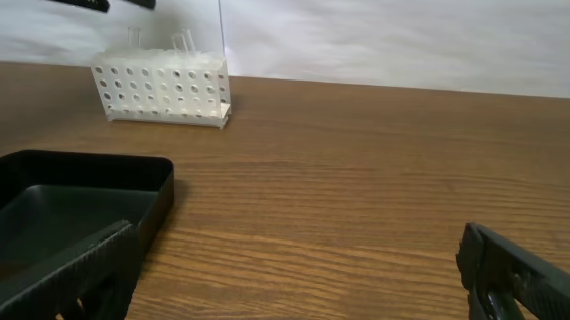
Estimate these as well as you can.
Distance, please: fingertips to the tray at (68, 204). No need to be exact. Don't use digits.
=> Thirty-four centimetres.
